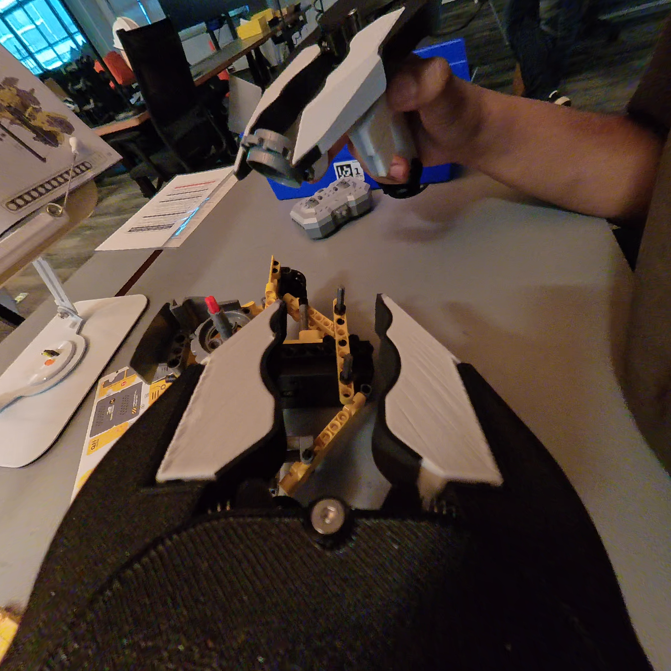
Relative to the camera, the spot at pixel (590,14) sits at a depth of 257 cm.
Relative to the camera, the spot at pixel (654,529) sits at a depth of 15 cm.
Relative to the camera, the spot at pixel (164,278) sits at a depth of 42 cm.
Relative to the camera, the spot at pixel (545,229) sits at a depth of 29 cm.
